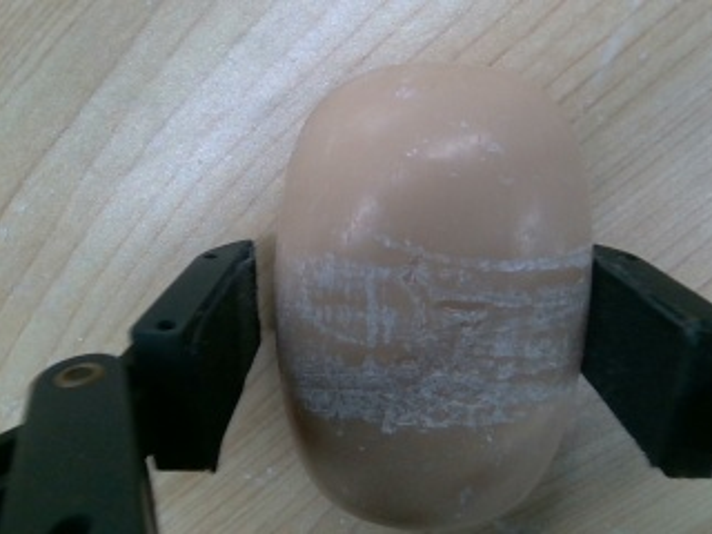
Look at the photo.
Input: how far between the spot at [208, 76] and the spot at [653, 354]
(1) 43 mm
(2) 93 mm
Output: (2)
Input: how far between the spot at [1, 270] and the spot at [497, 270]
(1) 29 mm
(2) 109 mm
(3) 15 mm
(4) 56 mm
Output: (2)
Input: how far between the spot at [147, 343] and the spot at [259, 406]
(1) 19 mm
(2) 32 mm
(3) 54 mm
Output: (3)
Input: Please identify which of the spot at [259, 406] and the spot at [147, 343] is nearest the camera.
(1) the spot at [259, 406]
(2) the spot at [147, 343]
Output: (2)
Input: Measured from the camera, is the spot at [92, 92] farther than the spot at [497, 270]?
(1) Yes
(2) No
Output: (1)
